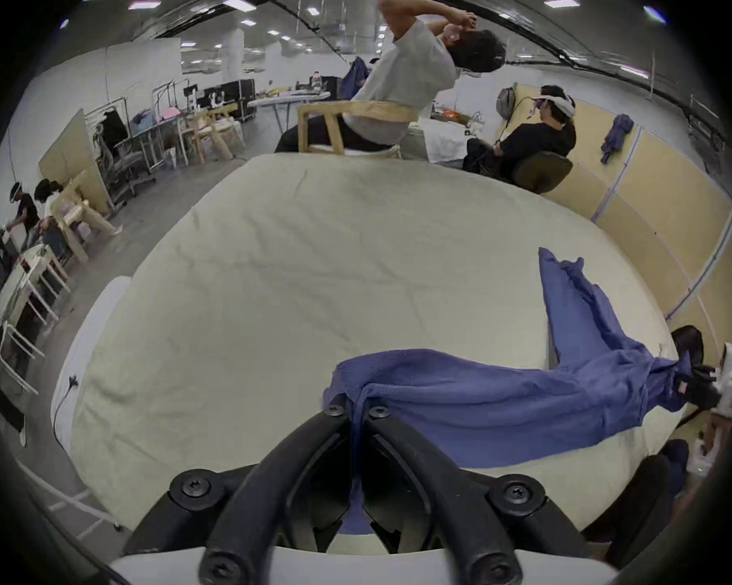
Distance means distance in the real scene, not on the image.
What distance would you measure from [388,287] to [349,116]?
84.7 cm

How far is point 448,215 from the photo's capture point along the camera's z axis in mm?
543

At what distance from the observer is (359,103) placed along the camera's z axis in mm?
703

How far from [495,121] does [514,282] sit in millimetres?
3406

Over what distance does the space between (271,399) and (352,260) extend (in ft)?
0.85

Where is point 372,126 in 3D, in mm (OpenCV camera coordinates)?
(29, -717, 813)

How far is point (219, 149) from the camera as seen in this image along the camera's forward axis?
2.04m

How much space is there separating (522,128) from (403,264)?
1.28 m

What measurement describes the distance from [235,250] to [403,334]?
1.119 ft

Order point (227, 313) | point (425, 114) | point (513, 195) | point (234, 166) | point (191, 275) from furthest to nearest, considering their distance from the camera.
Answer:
point (425, 114) > point (234, 166) > point (513, 195) > point (191, 275) > point (227, 313)

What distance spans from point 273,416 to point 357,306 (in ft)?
0.62

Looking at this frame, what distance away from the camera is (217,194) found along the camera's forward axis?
53.2cm

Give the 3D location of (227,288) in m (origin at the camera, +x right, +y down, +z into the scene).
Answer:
(-0.226, -0.007, 0.328)

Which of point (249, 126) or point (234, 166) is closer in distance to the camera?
point (234, 166)

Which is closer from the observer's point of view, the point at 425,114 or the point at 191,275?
the point at 191,275

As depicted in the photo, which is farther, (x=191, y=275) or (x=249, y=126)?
(x=249, y=126)

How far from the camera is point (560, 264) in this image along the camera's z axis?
47.5cm

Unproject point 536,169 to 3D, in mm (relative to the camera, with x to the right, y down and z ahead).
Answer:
(1022, -738, 982)

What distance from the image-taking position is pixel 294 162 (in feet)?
2.33

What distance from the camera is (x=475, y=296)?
370 mm

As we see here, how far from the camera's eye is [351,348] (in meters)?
0.29

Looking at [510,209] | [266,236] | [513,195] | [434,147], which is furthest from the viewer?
[434,147]

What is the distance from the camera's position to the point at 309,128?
36.03 inches
